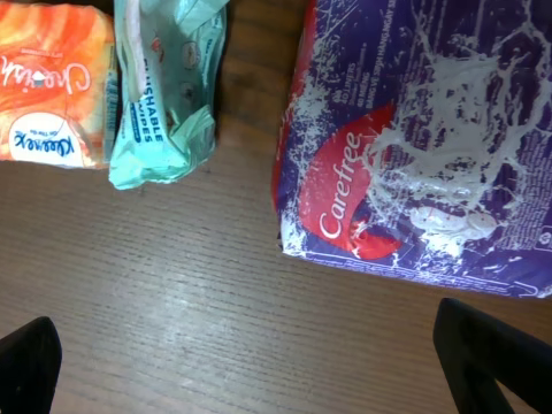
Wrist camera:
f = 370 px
### A crop window is centered on the purple pack near (439, 179). To re-center it on the packet near (56, 56), which way should it slide, right or left?
Options: left | right
left

### Splitting the picture with one vertical line so the purple pack near (439, 179) and the packet near (56, 56) land on different sides, which side gets the purple pack near (439, 179): right or left?
Options: right | left
right

